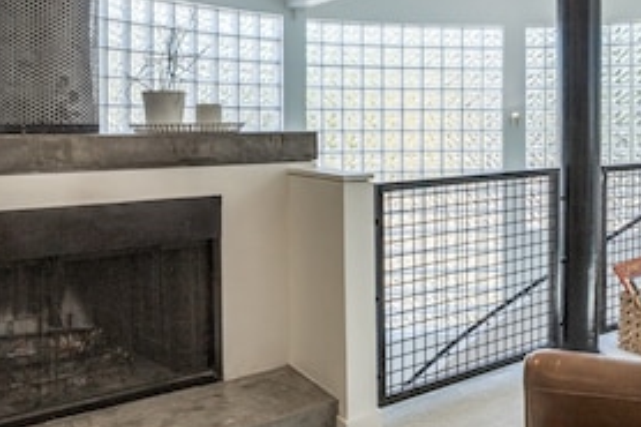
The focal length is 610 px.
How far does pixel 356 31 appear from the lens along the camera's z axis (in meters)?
5.85

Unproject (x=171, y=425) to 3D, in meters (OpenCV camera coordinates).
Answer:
(-0.49, 0.71, 2.31)

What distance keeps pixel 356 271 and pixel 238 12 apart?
11.4 ft

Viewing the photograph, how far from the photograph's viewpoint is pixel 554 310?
3064mm

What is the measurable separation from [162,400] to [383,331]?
888 mm

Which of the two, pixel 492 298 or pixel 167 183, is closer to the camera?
pixel 167 183

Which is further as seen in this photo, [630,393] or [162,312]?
[162,312]

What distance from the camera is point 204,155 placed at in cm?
248

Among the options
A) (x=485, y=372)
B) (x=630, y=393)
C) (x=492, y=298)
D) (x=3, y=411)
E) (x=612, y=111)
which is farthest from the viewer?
(x=612, y=111)

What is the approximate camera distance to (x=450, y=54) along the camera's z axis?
6116 millimetres

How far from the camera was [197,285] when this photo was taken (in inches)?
101

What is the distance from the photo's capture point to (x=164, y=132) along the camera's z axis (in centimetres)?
246

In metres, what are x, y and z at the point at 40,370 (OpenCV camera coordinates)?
(-0.98, 0.53, 2.42)

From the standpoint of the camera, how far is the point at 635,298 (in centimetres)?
304

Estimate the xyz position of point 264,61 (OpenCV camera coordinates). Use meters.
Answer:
(-0.47, -1.37, 5.36)

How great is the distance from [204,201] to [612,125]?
492 centimetres

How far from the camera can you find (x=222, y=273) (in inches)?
101

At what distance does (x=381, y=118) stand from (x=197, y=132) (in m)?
3.79

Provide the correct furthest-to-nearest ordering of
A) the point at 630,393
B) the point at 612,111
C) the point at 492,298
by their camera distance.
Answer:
1. the point at 612,111
2. the point at 492,298
3. the point at 630,393

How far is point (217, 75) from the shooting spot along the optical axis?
5094 mm

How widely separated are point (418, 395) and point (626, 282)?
1.25 m

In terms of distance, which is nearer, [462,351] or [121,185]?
[121,185]

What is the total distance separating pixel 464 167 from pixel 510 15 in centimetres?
168
